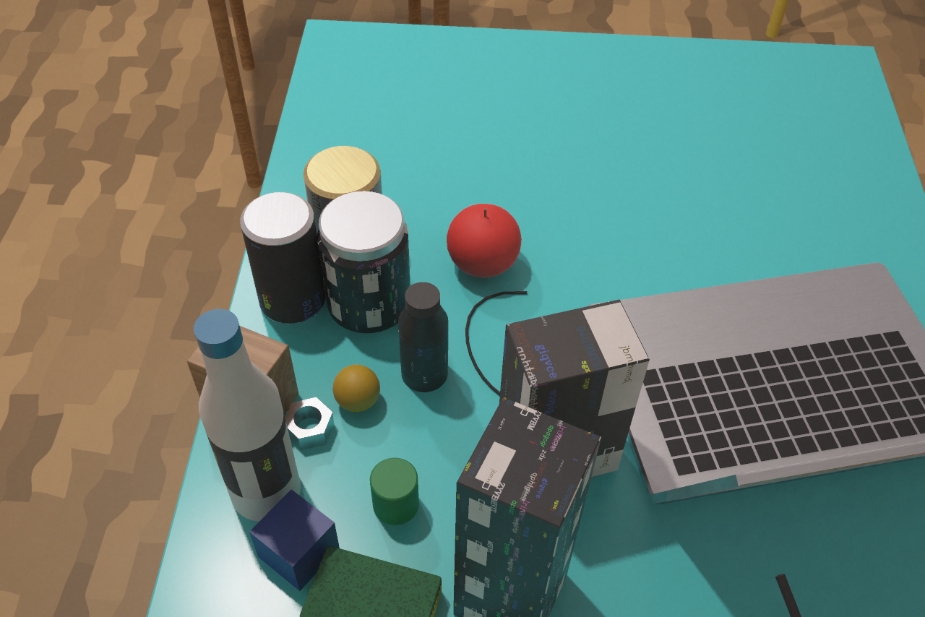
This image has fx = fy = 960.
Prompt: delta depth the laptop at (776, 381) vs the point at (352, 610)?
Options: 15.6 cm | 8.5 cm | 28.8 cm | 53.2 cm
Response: 15.6 cm

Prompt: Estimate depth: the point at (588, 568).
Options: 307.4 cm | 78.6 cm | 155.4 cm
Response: 78.6 cm

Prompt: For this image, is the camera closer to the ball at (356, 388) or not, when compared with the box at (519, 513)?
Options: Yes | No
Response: No

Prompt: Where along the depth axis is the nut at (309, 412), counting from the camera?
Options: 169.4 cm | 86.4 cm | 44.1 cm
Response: 86.4 cm

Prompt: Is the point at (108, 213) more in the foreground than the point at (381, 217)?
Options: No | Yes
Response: No

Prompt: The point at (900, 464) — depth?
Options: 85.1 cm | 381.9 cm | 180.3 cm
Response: 85.1 cm

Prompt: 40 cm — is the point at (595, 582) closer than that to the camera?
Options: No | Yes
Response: No

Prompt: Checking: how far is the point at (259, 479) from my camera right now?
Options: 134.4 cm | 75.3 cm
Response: 75.3 cm

